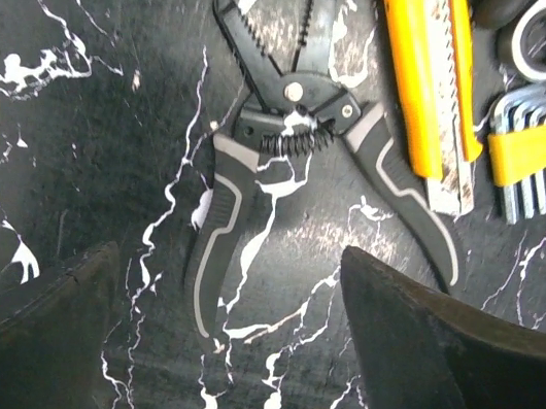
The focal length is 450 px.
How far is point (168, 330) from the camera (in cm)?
21.7
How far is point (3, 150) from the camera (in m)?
0.191
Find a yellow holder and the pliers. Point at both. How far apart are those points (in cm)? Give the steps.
Yellow holder: pixel (532, 148), depth: about 19.3 cm
Pliers: pixel (301, 90), depth: about 18.3 cm
Offset across the image: about 10.5 cm
Depth offset = 19.3 - 18.3 = 1.0 cm
Straight-line distance = sqrt(offset across the image^2 + depth offset^2) = sqrt(10.5^2 + 1.0^2) = 10.5 cm
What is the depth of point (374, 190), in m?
0.202
